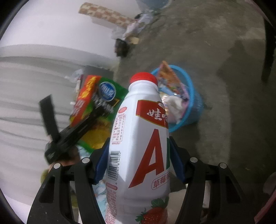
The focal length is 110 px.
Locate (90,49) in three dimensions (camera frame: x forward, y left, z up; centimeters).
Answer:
(105.2, 63.5, 81.7)

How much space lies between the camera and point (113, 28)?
3.525ft

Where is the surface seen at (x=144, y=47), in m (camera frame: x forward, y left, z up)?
(0.820, -0.031, 0.592)

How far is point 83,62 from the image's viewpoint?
1.241 metres

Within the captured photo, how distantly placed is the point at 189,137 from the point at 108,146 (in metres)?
0.455

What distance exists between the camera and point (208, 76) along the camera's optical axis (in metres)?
0.406

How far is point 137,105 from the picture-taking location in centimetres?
9.5

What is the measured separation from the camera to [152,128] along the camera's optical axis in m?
0.086

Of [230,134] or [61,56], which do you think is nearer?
[230,134]

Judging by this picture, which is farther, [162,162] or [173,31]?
[173,31]

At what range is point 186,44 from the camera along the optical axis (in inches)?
19.63

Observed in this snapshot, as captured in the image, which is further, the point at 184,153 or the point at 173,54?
the point at 173,54

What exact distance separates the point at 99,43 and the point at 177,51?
1.122m

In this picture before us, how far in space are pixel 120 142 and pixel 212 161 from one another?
454mm

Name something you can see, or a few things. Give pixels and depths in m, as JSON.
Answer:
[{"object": "smooth white bottle", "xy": [139, 155], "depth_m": 0.073}]

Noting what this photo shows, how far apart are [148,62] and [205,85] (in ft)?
1.612

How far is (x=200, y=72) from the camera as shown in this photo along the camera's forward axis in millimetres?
438

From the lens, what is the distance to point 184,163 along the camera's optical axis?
70 mm
